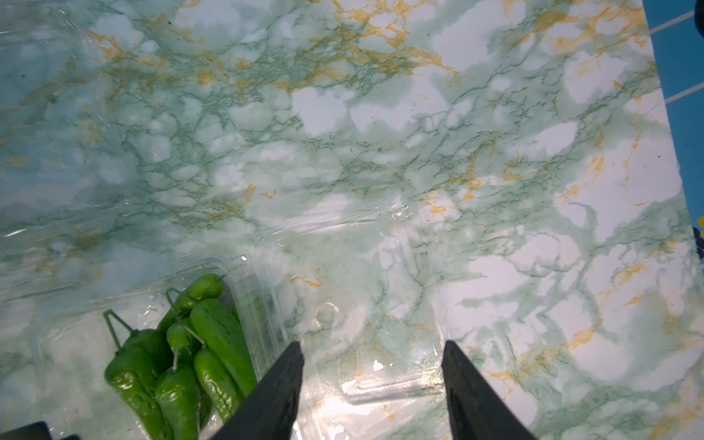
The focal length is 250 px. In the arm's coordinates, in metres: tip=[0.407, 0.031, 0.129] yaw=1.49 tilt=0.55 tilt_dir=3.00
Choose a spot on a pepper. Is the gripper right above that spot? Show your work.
Pepper: at (216, 326)
Where the gripper would land: (358, 292)
Error right in the image ≈ -0.102 m
Error up in the image ≈ -0.016 m
Image right, in the arm's axes = (cos(yaw), sin(yaw)) = (cos(1.49), sin(1.49)) = (0.081, 0.997)
Image up, in the arm's axes = (-sin(yaw), cos(yaw)) = (-0.997, 0.081)
Move = error right · image right + error up · image up = -0.102 · (0.081, 0.997) + (-0.016) · (-0.997, 0.081) = (0.008, -0.103) m
Goal = tip + move = (0.407, 0.031) + (0.008, -0.103) = (0.415, -0.072) m
Distance to move = √(0.008² + (-0.103)²) = 0.103 m
Lined up (within 0.02 m)? 0.103 ≥ 0.02, so no
